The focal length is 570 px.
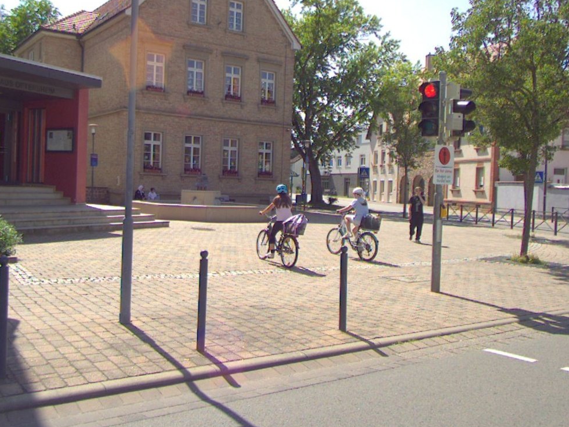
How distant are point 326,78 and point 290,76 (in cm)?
281

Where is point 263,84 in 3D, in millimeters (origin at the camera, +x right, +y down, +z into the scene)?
(-1373, -7502, 34434)

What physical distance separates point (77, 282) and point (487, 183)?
140ft

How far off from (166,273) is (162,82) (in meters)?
23.2

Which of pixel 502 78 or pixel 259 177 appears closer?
pixel 502 78

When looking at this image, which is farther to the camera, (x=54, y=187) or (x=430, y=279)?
(x=54, y=187)

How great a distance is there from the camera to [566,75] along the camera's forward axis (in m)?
12.7

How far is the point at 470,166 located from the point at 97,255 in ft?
141

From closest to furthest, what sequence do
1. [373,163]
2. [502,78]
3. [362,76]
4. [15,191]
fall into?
[502,78] < [15,191] < [362,76] < [373,163]

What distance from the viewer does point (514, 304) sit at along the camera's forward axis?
27.2 feet

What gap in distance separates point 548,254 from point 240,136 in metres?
20.9

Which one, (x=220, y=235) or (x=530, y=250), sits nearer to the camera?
(x=220, y=235)

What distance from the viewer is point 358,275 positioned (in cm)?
1000

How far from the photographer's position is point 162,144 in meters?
30.3

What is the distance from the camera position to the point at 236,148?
109 feet

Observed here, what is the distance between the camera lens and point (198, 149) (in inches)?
1256

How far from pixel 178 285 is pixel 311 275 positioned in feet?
8.25

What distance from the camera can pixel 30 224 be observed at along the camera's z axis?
12.7 meters

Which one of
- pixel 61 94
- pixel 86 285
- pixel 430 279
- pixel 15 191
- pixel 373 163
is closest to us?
pixel 86 285

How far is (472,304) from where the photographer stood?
27.1 ft

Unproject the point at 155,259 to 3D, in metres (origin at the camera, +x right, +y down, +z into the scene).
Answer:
(-2.33, 0.80, 10.13)

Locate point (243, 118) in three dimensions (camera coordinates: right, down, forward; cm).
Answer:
(-244, -539, 3344)

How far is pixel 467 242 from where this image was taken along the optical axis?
707 inches
